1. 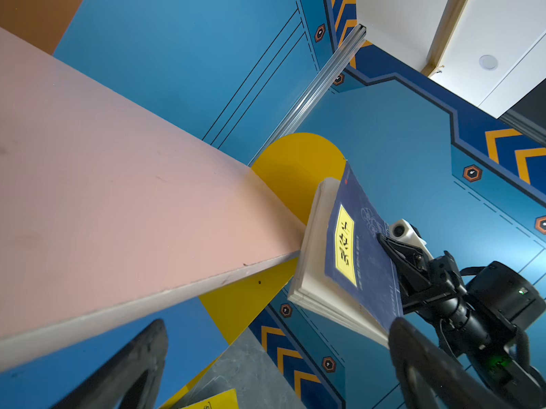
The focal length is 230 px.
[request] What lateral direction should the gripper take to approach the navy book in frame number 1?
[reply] right
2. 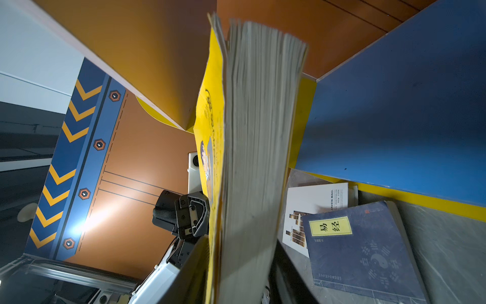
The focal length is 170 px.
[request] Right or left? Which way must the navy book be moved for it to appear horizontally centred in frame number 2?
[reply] left
